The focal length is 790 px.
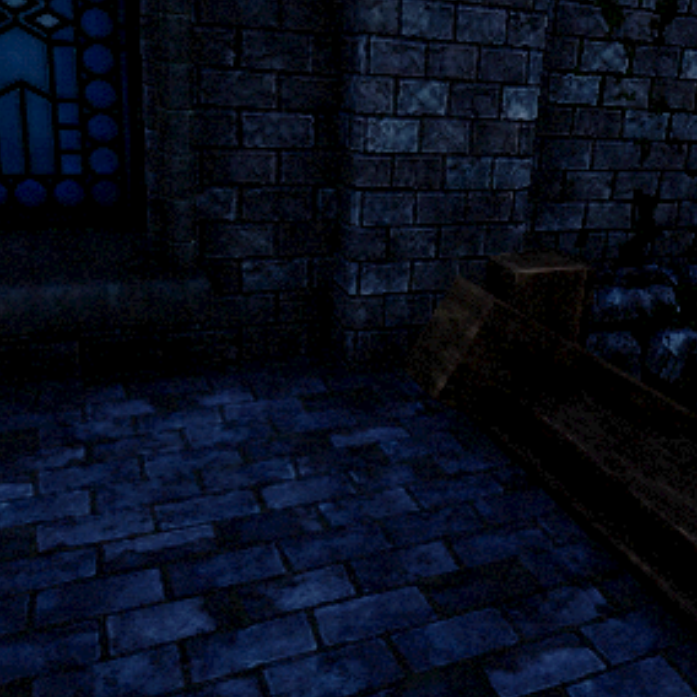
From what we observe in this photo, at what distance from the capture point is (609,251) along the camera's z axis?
4.89 meters

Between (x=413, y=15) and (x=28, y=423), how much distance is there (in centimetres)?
253

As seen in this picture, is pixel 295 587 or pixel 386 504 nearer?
pixel 295 587

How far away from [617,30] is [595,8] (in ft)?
0.68

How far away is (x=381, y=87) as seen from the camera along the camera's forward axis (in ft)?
12.3

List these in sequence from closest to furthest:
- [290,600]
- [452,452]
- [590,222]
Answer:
[290,600] → [452,452] → [590,222]

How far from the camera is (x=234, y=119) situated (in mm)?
3883

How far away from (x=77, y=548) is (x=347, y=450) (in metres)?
1.11

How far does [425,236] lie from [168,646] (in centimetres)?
240

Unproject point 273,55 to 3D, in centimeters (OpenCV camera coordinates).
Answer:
(-34, -143, 382)

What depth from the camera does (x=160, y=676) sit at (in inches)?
91.4

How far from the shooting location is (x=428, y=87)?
3.82 m

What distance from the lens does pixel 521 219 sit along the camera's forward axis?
427 cm

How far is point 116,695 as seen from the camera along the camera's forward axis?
226 centimetres

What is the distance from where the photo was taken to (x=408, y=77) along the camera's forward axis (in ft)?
12.4

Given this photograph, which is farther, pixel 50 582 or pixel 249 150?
pixel 249 150

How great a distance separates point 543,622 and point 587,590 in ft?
0.78

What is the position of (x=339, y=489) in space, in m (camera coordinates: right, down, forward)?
(-0.01, 0.55, 3.19)

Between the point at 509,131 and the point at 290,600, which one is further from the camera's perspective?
the point at 509,131

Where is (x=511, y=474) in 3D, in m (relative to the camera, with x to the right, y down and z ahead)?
(0.71, 0.53, 3.30)

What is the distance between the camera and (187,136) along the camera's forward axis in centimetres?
359

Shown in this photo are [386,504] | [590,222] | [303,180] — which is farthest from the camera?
[590,222]

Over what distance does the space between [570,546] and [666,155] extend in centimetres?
302
